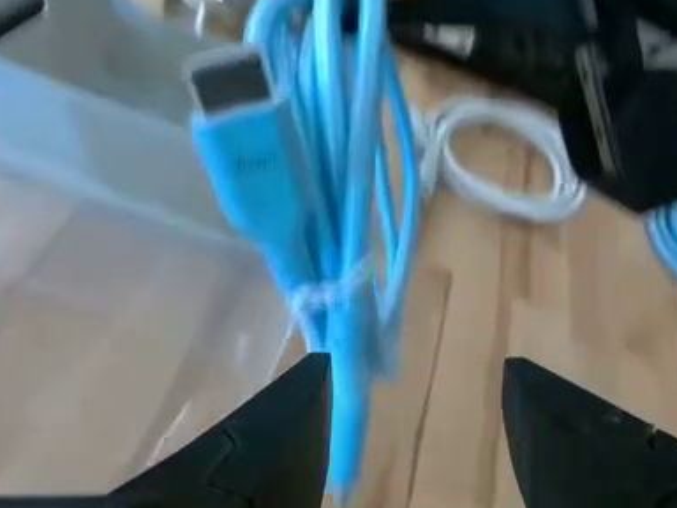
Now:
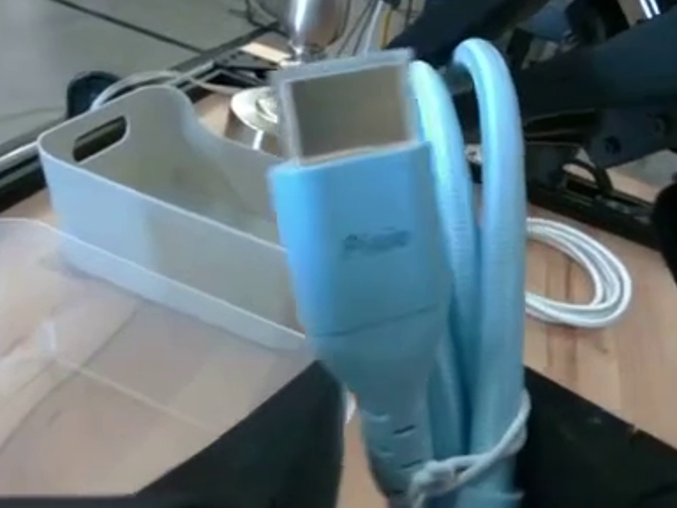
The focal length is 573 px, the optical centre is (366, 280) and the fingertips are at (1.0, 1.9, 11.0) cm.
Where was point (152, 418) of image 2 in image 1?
[105, 327]
